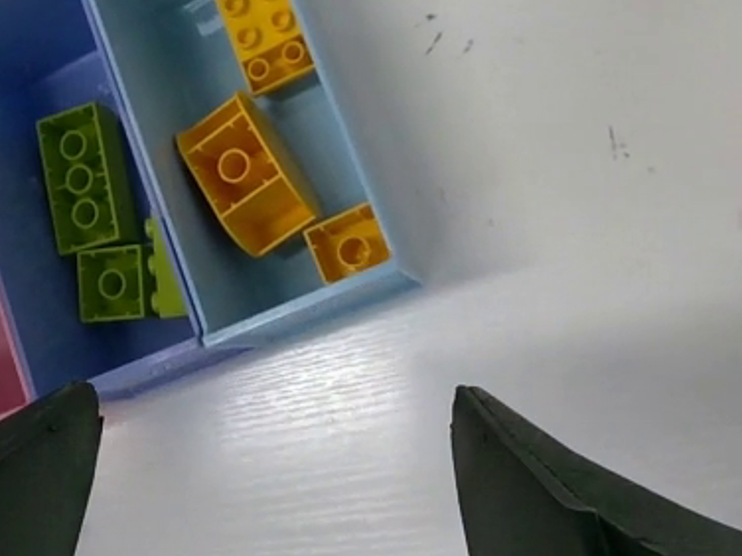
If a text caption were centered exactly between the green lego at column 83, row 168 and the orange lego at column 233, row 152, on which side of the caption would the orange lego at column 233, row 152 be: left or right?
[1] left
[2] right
[2]
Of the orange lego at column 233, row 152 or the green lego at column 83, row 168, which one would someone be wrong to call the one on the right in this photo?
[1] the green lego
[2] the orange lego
[1]
